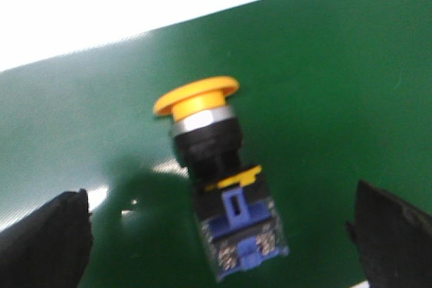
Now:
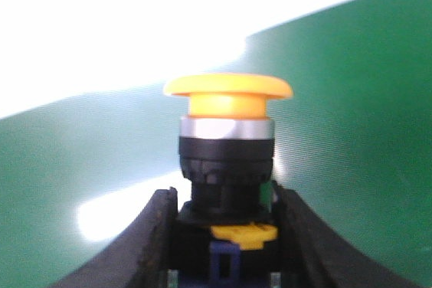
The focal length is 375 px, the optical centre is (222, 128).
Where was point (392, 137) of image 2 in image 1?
hidden
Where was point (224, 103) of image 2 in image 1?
moved
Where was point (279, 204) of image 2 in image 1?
on the gripper
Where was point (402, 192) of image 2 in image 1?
hidden
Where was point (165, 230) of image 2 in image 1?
on the gripper
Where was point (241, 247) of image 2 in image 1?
moved
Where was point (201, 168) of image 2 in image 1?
moved
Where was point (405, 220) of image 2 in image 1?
hidden
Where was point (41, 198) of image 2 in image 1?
out of view
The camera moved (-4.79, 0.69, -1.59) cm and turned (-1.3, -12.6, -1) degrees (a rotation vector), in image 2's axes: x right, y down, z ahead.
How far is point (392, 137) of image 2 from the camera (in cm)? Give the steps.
Match in image 1: hidden, so can't triangulate
Depth: about 20.1 cm
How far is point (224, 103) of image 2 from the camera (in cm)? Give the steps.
Match in image 1: it moved, so can't triangulate
Depth: about 11.0 cm
